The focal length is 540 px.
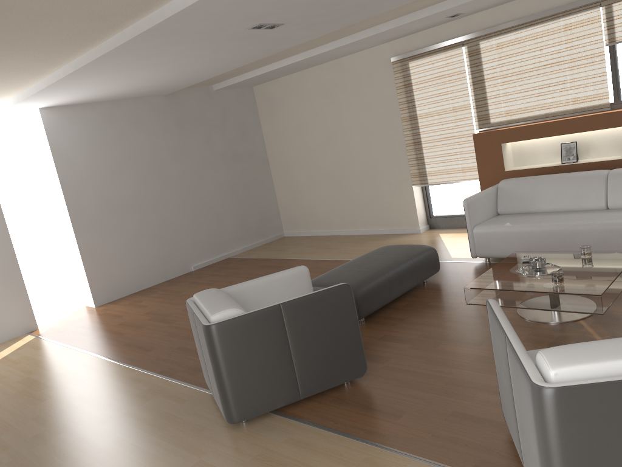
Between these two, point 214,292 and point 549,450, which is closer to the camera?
point 549,450

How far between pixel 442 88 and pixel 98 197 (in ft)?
14.8

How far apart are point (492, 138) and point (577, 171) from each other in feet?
3.23

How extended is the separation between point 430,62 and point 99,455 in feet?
17.9

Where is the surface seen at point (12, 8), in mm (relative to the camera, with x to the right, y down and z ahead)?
(-1703, -1281, 3073)

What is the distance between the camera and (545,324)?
3679 millimetres

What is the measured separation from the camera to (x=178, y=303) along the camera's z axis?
6.18 meters

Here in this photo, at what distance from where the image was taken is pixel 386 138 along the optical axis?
7258mm

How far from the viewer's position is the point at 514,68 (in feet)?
19.2

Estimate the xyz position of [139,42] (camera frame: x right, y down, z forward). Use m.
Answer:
(-1.32, -1.47, 4.14)

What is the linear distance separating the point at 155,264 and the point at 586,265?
5.48m

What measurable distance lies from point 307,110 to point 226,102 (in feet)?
4.25

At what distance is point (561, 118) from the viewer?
588 centimetres

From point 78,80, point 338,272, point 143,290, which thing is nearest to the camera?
point 338,272

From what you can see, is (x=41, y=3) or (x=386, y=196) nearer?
(x=41, y=3)

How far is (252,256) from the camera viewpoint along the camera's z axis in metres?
7.98

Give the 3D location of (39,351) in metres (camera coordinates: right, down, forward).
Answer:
(-2.75, 1.19, 5.45)

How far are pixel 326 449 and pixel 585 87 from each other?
4.60m

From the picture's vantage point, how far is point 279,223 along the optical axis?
358 inches

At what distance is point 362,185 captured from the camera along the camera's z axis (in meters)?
7.73

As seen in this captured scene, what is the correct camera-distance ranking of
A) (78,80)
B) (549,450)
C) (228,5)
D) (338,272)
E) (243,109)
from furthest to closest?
(243,109), (78,80), (338,272), (228,5), (549,450)

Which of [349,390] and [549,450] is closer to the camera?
[549,450]

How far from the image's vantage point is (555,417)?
168 cm
